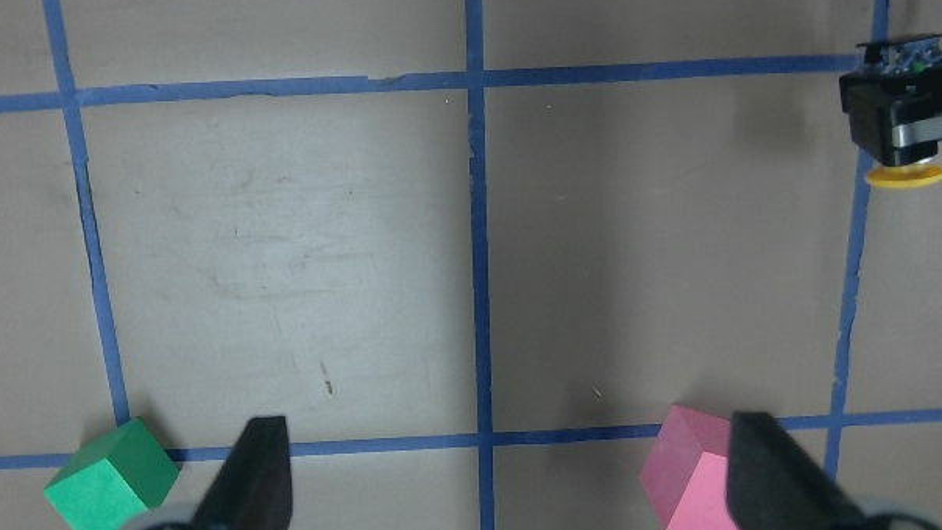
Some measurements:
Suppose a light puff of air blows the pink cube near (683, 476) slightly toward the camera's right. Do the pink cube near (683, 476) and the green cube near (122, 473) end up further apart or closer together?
Further apart.

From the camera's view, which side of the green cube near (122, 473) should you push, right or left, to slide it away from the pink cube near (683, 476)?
Right.

